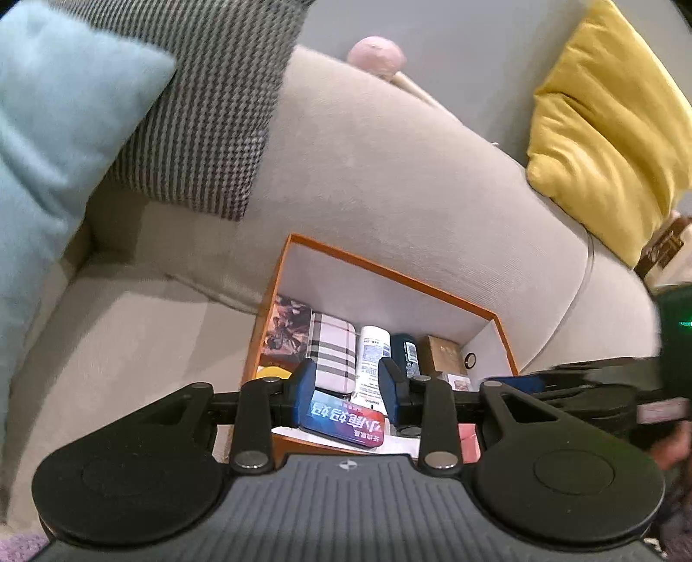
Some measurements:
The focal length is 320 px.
The estimated depth of the point at (557, 314) from the camera is 46.4 cm.
In this image, the depth of the point at (525, 51) is roughly 37.2 cm.
Between the point at (344, 267) and the point at (467, 331), the one closer to the camera is the point at (344, 267).
